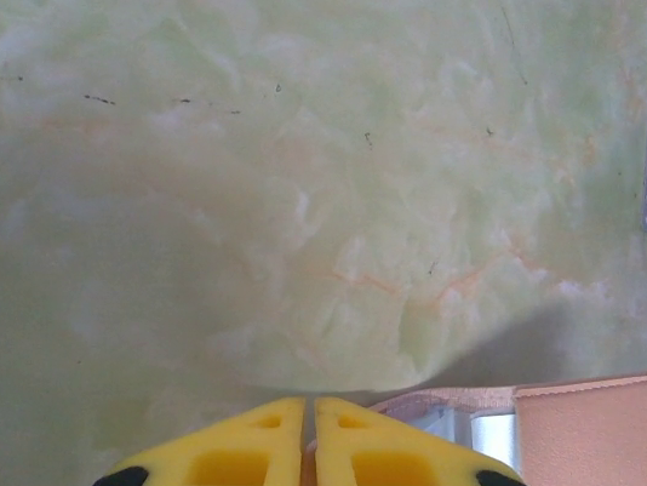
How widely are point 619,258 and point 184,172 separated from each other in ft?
0.63

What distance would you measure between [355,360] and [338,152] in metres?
0.05

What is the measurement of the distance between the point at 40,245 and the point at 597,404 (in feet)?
0.50

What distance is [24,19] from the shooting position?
0.269 feet

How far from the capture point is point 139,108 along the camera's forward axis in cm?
9.4

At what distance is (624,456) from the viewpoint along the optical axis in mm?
146

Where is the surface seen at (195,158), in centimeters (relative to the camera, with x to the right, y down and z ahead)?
(-2.7, -1.8, 10.0)

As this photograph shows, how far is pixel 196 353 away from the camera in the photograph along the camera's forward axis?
9.9 centimetres

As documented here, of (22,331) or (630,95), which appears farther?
(630,95)

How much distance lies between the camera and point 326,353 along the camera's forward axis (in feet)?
0.39

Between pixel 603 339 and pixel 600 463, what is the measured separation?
71 millimetres

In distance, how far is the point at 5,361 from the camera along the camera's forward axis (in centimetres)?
7.9

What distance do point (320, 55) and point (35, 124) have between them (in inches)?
2.68

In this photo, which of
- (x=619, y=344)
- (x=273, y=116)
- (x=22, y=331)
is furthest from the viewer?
(x=619, y=344)

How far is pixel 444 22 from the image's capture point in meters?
0.15

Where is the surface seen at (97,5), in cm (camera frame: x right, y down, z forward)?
(-4.4, -4.6, 8.9)

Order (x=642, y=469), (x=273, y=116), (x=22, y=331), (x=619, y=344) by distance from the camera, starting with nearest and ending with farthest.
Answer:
(x=22, y=331)
(x=273, y=116)
(x=642, y=469)
(x=619, y=344)

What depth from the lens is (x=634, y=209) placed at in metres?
0.22

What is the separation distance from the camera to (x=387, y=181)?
132 millimetres

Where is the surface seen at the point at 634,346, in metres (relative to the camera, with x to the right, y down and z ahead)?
(0.138, 0.046, 0.215)

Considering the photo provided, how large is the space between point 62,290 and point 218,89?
53mm

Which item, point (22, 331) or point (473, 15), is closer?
point (22, 331)

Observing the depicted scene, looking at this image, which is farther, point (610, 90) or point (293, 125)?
point (610, 90)
